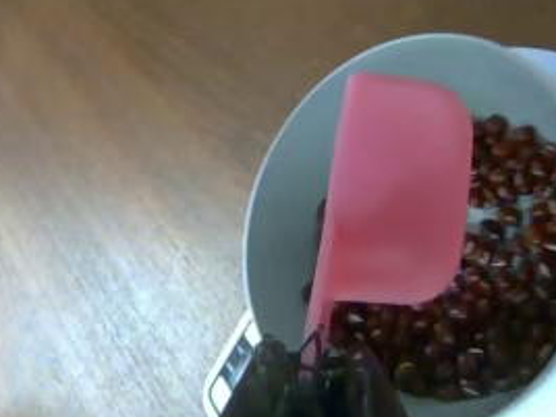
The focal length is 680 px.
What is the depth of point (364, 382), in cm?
7.8
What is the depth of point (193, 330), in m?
0.36
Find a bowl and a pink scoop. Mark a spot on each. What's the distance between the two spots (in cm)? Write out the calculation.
Bowl: at (496, 81), depth ≈ 21.6 cm
Pink scoop: at (397, 208), depth ≈ 12.1 cm
Difference across the image ≈ 5.1 cm
Depth difference = 21.6 - 12.1 = 9.5 cm
Straight-line distance = √(difference across the image² + depth difference²) = √(5.1² + 9.5²) = 10.8 cm
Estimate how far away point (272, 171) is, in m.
0.24
